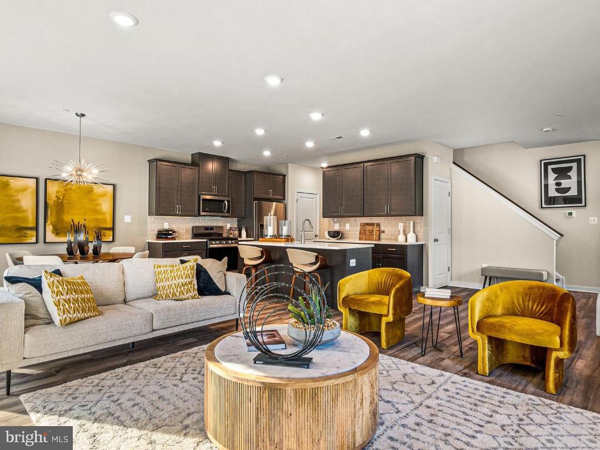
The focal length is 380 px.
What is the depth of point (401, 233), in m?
6.844
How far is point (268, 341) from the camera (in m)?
2.154
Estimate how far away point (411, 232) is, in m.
6.773
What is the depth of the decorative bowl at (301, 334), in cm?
223.6
